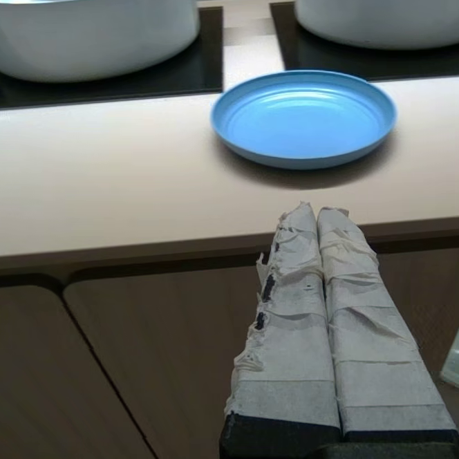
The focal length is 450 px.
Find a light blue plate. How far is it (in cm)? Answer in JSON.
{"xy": [303, 117], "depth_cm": 51.0}
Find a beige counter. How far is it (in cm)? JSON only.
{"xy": [8, 175], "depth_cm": 46.6}
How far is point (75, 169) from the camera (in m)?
0.466
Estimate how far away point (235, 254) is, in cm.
41.1
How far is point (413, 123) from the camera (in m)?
0.504
